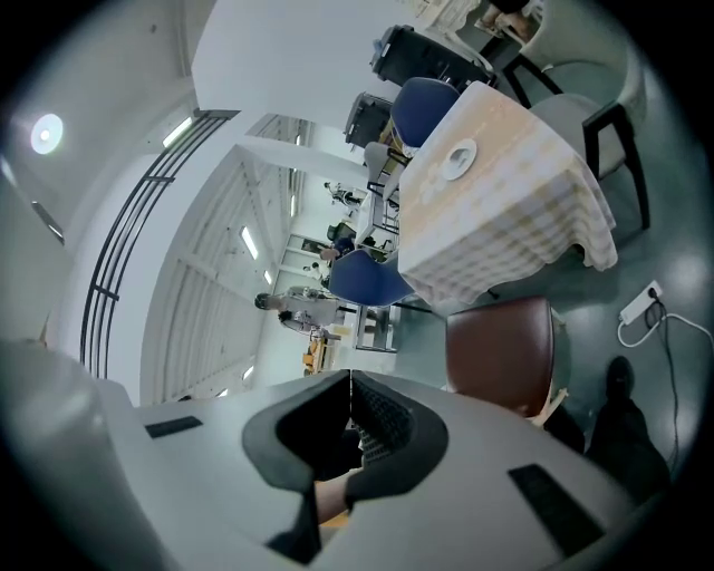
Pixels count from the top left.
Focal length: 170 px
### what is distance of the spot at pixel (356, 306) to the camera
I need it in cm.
Close to 160.9 centimeters.

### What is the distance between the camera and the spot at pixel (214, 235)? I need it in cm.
211.8 centimeters or so.

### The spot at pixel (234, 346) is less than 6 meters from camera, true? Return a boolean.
True

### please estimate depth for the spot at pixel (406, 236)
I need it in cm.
65.3 centimeters, roughly.

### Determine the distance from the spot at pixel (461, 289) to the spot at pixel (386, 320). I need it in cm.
Looks like 109.4 centimeters.

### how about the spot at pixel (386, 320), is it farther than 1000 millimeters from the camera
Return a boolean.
True

